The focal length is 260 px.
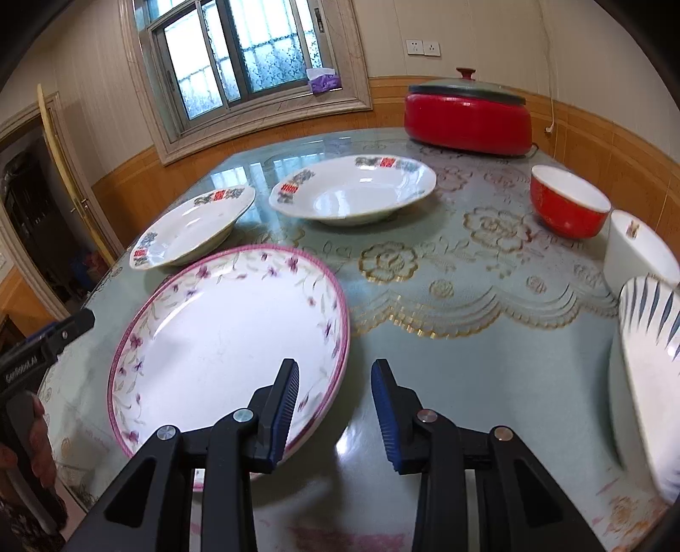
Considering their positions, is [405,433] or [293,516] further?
[293,516]

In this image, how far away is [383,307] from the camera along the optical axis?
206 millimetres

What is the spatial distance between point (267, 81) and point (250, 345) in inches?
62.82

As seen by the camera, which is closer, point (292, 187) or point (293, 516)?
point (293, 516)

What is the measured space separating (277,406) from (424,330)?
0.13 metres

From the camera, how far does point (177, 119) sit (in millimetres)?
1229

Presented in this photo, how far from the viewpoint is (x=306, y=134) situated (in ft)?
4.04

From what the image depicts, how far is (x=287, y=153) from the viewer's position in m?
0.62

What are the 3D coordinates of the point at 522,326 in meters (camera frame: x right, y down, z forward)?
(0.148, 0.023, 0.166)

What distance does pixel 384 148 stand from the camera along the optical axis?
1.688 ft

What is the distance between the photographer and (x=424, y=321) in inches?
7.50

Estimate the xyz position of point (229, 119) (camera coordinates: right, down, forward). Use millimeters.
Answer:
(-614, -1038, 1188)

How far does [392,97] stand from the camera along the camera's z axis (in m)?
1.02

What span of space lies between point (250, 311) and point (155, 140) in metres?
1.84

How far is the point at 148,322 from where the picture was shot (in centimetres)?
20.0

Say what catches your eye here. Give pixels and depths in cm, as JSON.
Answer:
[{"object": "floral plate", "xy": [221, 336], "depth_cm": 19.5}]

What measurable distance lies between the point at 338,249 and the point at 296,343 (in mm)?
124

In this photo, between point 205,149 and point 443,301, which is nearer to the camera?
point 443,301
